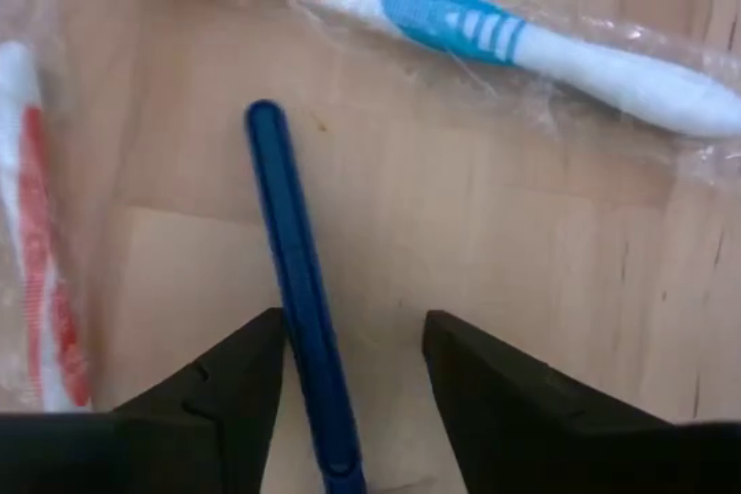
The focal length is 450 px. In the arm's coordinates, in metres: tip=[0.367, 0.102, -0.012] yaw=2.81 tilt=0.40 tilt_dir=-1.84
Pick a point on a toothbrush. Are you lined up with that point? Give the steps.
Toothbrush: at (660, 91)
Going straight down, the gripper lands at: (365, 324)
Gap right in the picture ~ 0.065 m
Gap up in the picture ~ 0.053 m
Picture right, in the arm's axes = (cos(yaw), sin(yaw)) = (cos(2.81), sin(2.81)) = (-0.946, 0.326)
Picture up, in the arm's axes = (-sin(yaw), cos(yaw)) = (-0.326, -0.946)
Move = gap right * picture right + gap up * picture up = 0.065 * (-0.946, 0.326) + 0.053 * (-0.326, -0.946) = (-0.079, -0.029) m
New position = tip + move = (0.367, 0.102) + (-0.079, -0.029) = (0.288, 0.073) m
Length of the move = sqrt((-0.079)**2 + (-0.029)**2) = 0.084 m
Lined up (within 0.02 m)? 0.084 >= 0.02, so no
